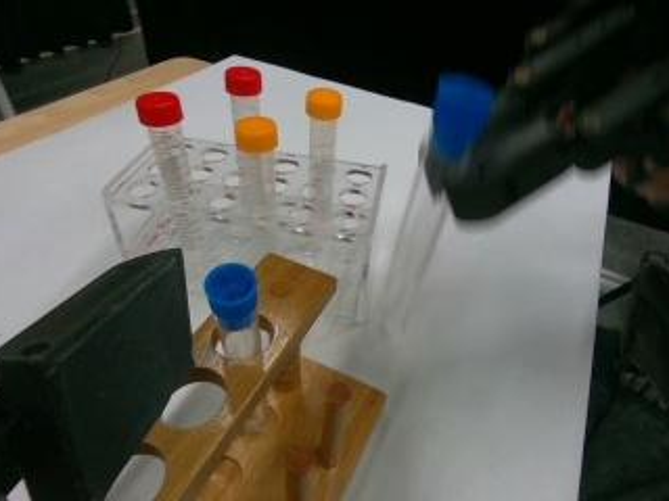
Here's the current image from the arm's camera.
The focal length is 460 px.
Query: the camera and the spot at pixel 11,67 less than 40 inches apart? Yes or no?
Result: no
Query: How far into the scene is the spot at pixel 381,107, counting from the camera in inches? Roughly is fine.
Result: Close to 21 inches.
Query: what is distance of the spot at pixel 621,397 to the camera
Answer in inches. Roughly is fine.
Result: Close to 12 inches.
